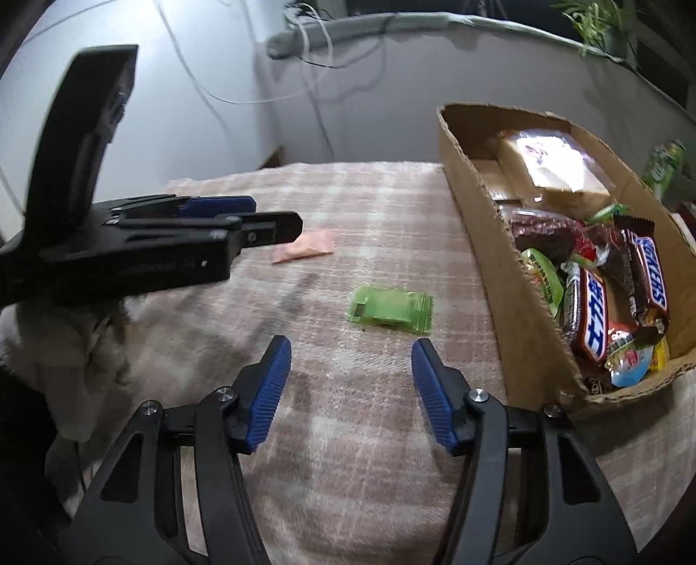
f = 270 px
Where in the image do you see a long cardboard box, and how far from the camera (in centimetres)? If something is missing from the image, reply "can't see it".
<500, 270>, 10.5 centimeters

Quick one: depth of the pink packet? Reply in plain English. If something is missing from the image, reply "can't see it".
Somewhere near 18.6 centimeters.

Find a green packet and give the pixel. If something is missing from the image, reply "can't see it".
<392, 311>

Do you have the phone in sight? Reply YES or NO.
NO

